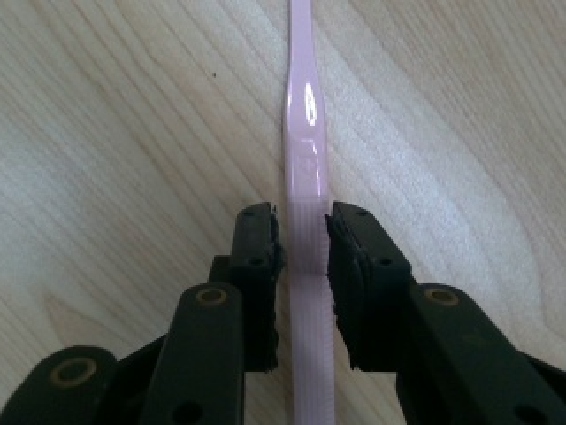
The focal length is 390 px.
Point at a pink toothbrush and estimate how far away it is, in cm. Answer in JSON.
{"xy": [305, 124], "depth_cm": 11.6}
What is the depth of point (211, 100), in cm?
11.8
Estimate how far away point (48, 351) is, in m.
0.13
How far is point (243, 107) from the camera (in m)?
0.12
